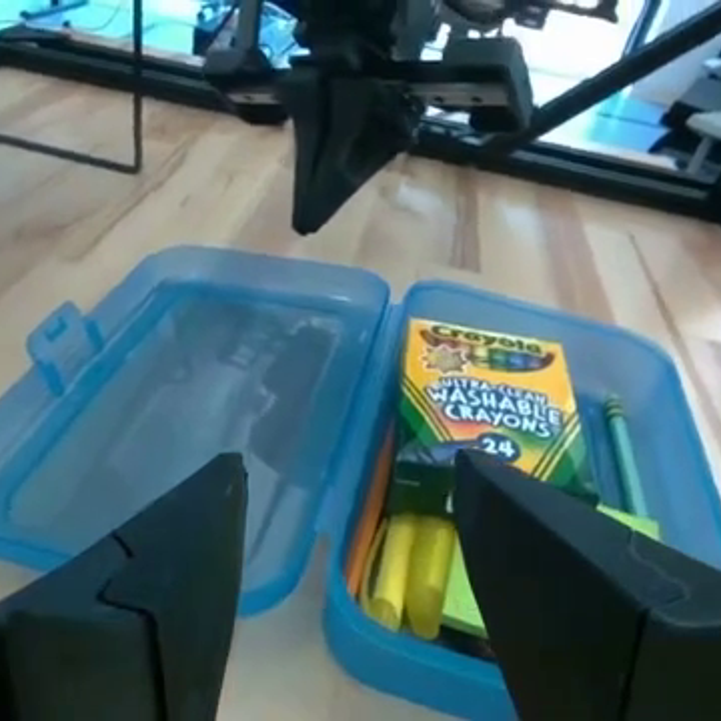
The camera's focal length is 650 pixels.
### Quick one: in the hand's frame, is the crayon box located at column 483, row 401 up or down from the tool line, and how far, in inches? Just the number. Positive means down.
1.8

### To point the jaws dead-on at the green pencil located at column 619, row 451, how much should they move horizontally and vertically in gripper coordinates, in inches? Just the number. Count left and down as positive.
[-5.9, 3.5]

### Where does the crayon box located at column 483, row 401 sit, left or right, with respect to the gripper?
right

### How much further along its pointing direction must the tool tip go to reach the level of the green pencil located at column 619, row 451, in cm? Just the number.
18.3

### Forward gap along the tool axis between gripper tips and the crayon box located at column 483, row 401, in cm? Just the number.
14.1

